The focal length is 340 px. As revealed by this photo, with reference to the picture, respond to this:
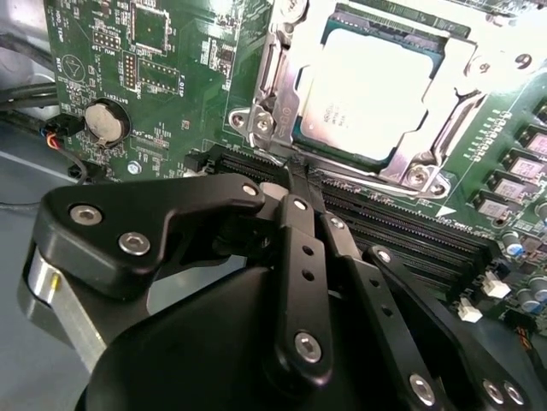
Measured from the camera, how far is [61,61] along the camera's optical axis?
0.527ft

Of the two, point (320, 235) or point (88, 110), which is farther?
point (88, 110)

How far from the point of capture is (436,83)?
121 mm

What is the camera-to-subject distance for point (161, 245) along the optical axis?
0.074m

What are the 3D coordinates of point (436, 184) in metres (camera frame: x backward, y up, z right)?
(-0.147, 0.008, 0.071)

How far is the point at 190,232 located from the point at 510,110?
0.123 m

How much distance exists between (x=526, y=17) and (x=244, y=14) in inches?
3.75

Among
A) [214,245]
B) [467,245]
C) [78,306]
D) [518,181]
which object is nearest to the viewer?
[78,306]

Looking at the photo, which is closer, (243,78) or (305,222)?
(305,222)

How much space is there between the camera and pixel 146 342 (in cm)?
5.7

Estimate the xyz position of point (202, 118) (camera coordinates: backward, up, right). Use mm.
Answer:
(-159, 40, -33)

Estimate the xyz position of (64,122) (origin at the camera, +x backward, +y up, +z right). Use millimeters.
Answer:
(-170, 41, -105)

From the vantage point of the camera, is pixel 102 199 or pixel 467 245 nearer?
pixel 102 199

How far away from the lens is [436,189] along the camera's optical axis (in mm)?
150

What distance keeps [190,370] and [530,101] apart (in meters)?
0.141

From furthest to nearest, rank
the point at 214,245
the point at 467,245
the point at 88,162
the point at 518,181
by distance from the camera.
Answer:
the point at 88,162 > the point at 467,245 > the point at 518,181 > the point at 214,245

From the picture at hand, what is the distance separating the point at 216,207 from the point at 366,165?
78 mm

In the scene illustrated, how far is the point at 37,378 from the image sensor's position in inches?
4.55

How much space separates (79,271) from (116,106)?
0.399 feet

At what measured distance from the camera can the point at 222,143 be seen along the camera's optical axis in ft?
0.537

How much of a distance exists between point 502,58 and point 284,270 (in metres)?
0.106

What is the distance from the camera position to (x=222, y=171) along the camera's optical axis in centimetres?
16.3

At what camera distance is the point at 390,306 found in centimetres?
8.6
